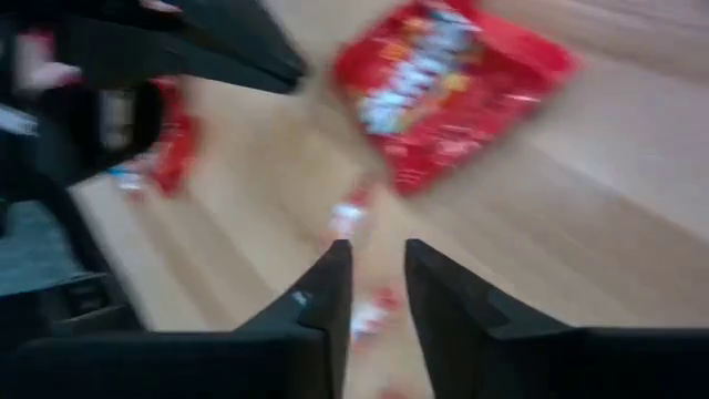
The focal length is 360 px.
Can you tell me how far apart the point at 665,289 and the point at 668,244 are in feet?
0.043

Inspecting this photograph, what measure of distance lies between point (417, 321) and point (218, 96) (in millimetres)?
192

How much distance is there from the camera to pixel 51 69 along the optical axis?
0.143 m

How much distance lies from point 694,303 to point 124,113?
23.2 cm

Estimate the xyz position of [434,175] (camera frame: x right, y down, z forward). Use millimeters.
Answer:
(32, -8, 138)

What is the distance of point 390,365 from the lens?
0.527 ft

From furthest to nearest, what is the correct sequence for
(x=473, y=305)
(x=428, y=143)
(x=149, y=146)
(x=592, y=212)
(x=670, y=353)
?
(x=149, y=146) → (x=428, y=143) → (x=592, y=212) → (x=473, y=305) → (x=670, y=353)

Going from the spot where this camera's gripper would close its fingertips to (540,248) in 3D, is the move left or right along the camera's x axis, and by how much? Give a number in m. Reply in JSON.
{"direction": "right", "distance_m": 0.053}

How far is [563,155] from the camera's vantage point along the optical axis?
0.379 ft

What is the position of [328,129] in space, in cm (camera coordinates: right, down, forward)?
(-1.1, -3.3, 17.4)

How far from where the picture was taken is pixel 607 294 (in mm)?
111

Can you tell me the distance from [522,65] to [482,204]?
0.048m

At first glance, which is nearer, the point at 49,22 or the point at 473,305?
the point at 473,305

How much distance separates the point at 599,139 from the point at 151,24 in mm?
155

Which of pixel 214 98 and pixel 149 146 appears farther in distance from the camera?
pixel 214 98

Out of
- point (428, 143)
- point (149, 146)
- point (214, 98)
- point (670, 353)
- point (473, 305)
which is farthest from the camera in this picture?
point (214, 98)

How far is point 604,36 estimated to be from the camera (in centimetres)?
10.7

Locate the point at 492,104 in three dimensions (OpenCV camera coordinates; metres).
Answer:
(0.048, -0.031, 0.122)

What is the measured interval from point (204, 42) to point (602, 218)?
14.6 cm

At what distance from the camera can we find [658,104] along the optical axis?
0.101m

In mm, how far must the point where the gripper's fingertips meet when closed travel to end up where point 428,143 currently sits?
50

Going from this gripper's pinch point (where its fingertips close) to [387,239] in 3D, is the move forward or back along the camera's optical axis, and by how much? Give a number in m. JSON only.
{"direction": "forward", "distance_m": 0.049}

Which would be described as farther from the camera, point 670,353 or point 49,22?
point 49,22

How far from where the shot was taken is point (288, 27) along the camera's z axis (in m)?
0.186

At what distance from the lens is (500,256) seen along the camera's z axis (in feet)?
0.425

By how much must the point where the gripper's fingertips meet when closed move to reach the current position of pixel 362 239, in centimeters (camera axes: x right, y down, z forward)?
(-0.5, 0.1, 5.7)

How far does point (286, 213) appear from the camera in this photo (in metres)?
0.196
